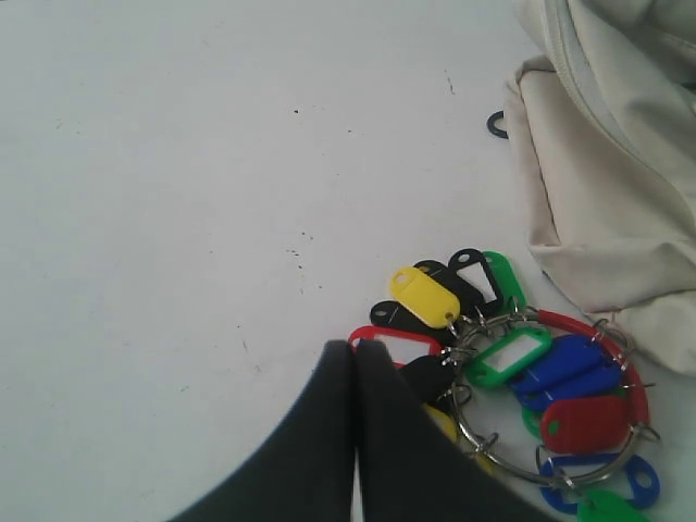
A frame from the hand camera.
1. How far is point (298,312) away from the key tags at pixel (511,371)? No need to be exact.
0.11 m
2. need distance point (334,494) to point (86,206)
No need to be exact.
0.35 m
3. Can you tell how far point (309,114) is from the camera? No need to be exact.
0.43 m
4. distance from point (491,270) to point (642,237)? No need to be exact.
0.07 m
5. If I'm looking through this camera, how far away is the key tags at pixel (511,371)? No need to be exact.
0.25 m
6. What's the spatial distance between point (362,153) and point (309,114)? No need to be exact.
0.07 m
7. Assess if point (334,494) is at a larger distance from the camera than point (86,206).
no
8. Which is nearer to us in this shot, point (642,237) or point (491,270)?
point (642,237)
